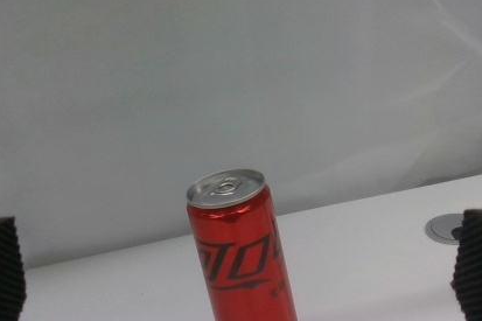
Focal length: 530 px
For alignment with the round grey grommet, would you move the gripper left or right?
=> right
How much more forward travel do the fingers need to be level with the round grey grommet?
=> 33.8 cm
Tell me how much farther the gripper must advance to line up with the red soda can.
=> 16.3 cm
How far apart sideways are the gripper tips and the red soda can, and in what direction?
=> 0.1 cm left
